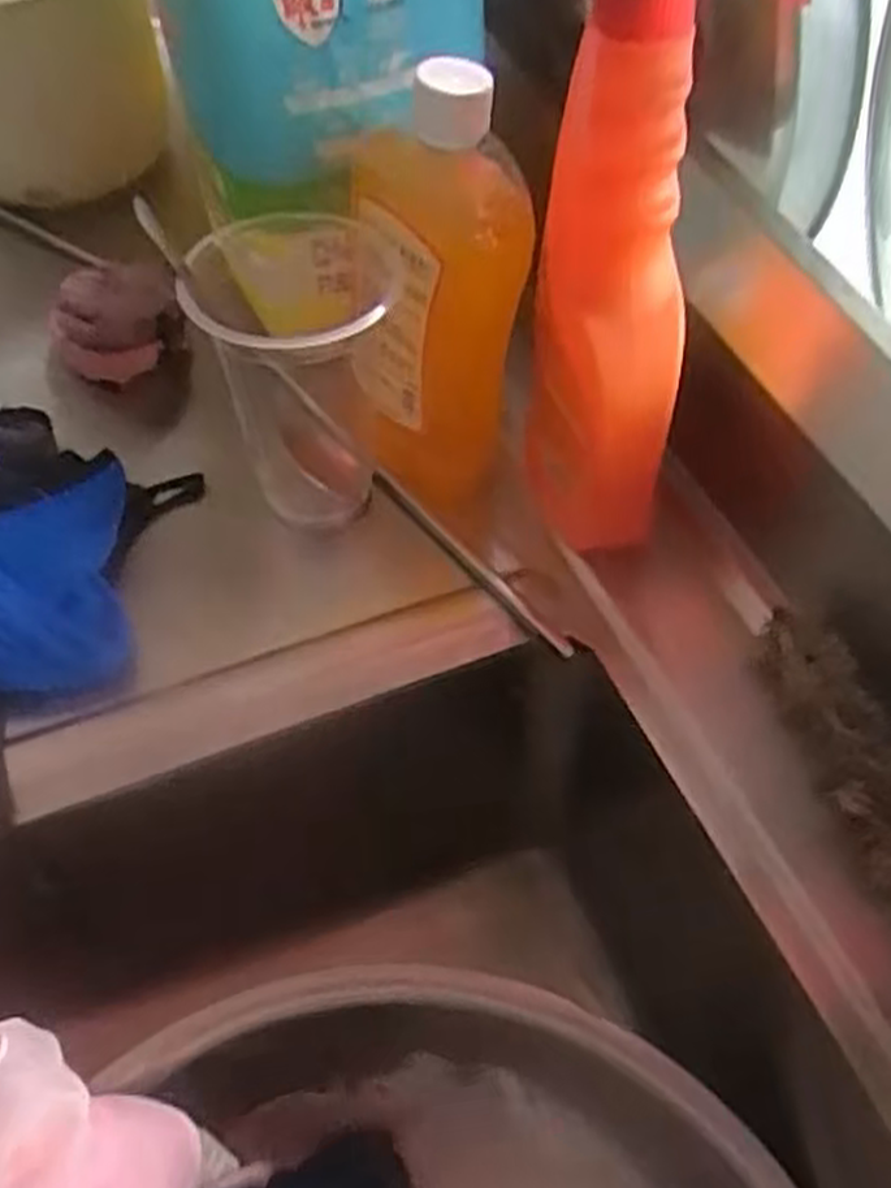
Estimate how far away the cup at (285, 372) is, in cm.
44.8
